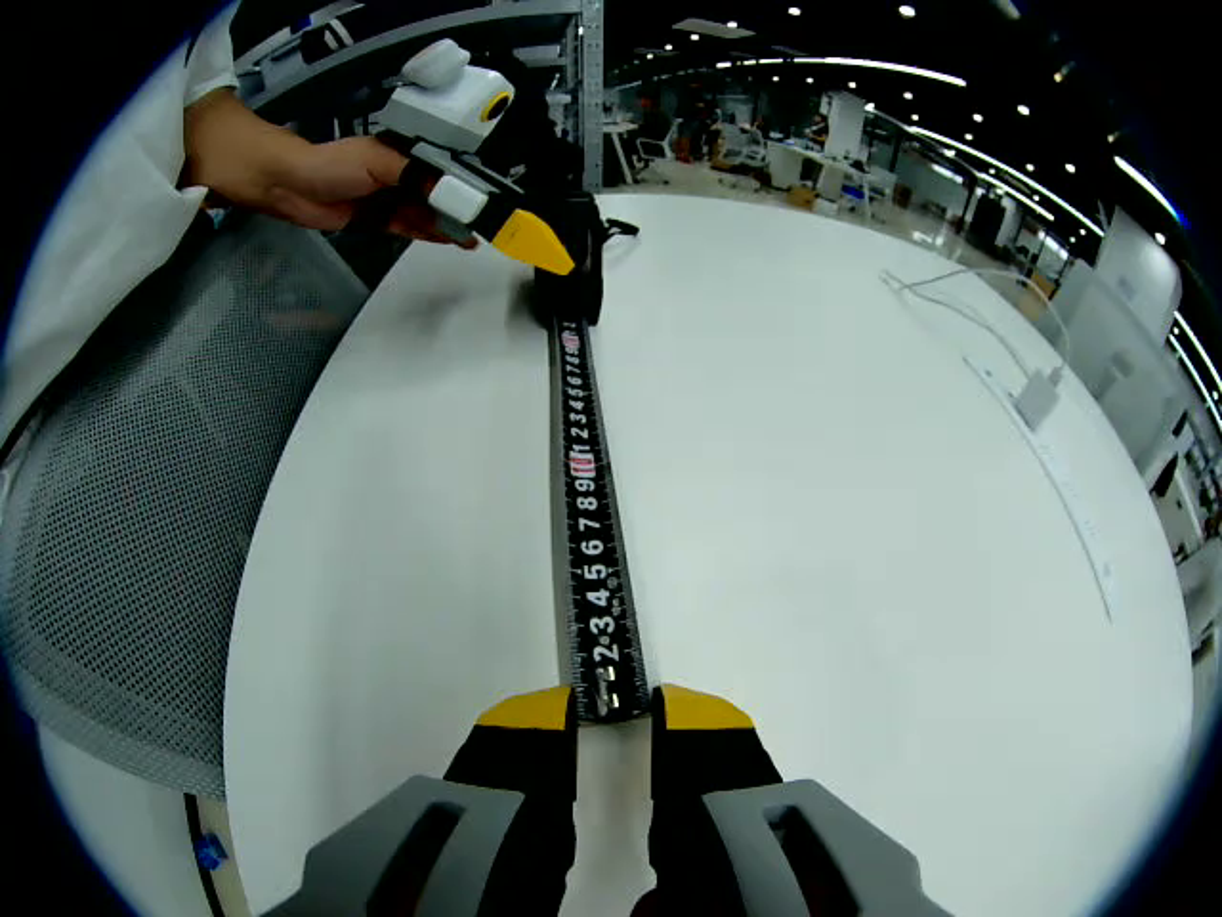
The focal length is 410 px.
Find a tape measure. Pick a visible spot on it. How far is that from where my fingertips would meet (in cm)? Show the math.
Where the fingertips would meet: pixel (627, 669), depth ≈ 12.5 cm
Tape measure: pixel (600, 612), depth ≈ 13.7 cm
Forward = object depth − fingertip depth = 13.7 − 12.5 = 1.2 cm
Right of the fingertips ≈ -0.9 cm
Down from the fingertips ≈ -1.7 cm
Straight-line distance = √(forward² + right² + down²) = √(1.2² + (-0.9)² + (-1.7)²) = 2.3 cm
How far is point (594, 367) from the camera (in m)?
0.23
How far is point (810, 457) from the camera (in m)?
0.18
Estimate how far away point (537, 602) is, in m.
0.14
